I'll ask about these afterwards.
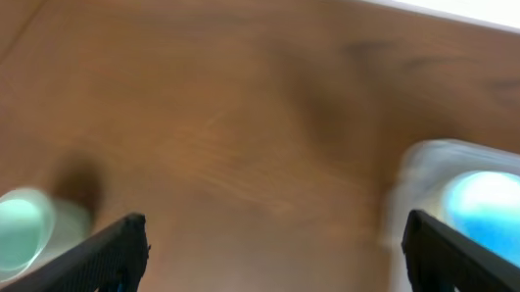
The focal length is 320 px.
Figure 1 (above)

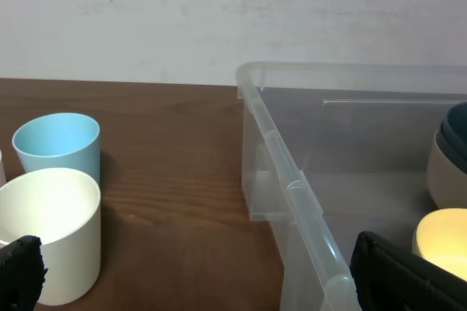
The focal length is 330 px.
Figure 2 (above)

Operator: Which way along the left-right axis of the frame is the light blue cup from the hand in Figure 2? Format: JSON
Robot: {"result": "left"}
